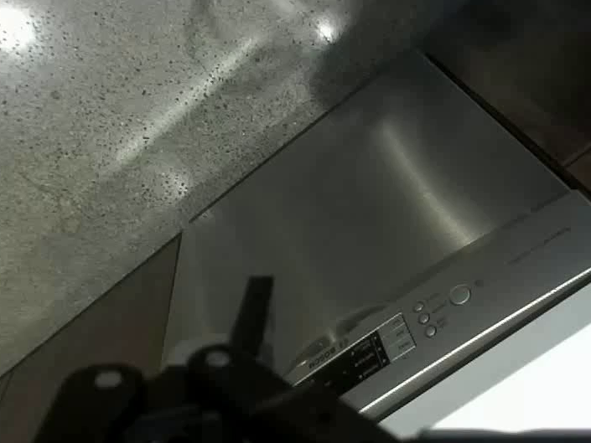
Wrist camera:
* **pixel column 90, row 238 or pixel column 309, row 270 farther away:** Pixel column 90, row 238
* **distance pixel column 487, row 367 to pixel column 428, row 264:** 16 cm
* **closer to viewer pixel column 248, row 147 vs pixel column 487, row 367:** Pixel column 487, row 367
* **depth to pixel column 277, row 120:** 126 cm
